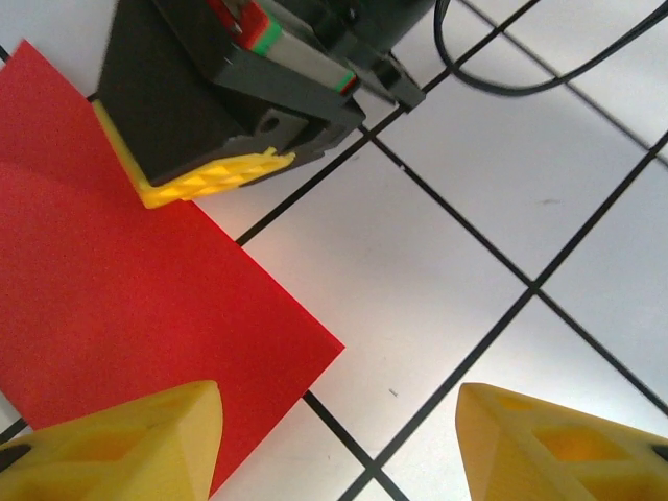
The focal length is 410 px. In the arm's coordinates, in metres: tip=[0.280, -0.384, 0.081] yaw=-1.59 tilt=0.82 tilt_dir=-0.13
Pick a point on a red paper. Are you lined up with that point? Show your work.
Red paper: pixel (130, 302)
Where the gripper would land if lowered vertically: (316, 403)
Offset right in the picture ≈ -0.075 m
Offset up in the picture ≈ 0.038 m
Picture right, in the arm's axes = (cos(yaw), sin(yaw)) = (cos(-1.59), sin(-1.59)) = (-0.019, -1.000)
Picture up, in the arm's axes = (-sin(yaw), cos(yaw)) = (1.000, -0.019)
Move = offset right × picture right + offset up × picture up = -0.075 × (-0.019, -1.000) + 0.038 × (1.000, -0.019) = (0.039, 0.074) m
Target = tip + move = (0.280, -0.384) + (0.039, 0.074) = (0.319, -0.310) m
Length of the move = √(0.039² + 0.074²) = 0.084 m
Lined up (within 0.02 m)? 0.084 ≥ 0.02, so no
